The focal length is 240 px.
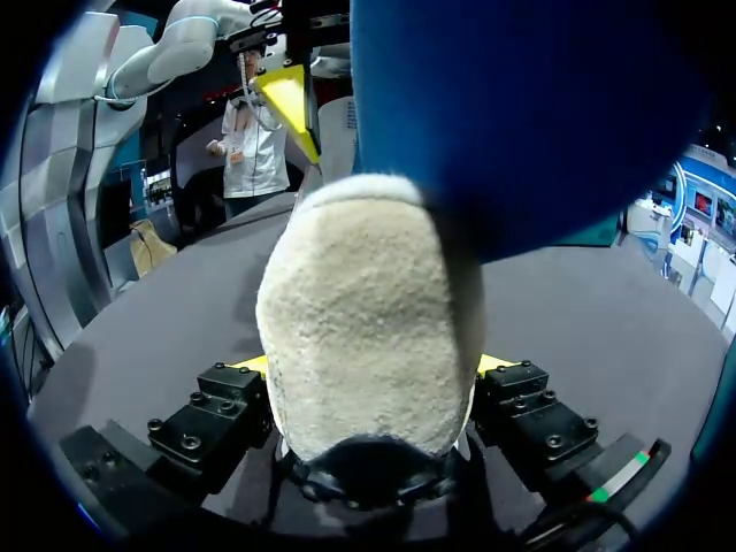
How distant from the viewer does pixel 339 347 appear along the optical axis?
0.055 meters

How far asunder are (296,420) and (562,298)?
278 mm

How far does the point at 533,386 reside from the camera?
2.49 inches

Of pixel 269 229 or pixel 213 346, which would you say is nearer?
pixel 213 346

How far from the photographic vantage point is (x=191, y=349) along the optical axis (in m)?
0.153

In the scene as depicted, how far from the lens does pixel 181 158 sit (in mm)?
2018

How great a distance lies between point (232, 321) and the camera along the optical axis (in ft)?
0.631

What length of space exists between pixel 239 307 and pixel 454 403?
0.714 feet

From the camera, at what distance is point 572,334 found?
0.157 m

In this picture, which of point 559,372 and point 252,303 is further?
point 252,303

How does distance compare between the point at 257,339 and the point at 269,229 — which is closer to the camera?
the point at 257,339

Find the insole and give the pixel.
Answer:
(518,104)

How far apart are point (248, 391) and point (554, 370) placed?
187 mm

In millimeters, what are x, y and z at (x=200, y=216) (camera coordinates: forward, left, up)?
(2395, 2104, 590)

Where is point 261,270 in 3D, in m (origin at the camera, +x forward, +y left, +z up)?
(0.286, 0.141, -0.007)

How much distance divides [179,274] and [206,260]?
5.3 cm

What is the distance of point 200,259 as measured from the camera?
12.64 inches

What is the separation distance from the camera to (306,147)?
0.254 feet
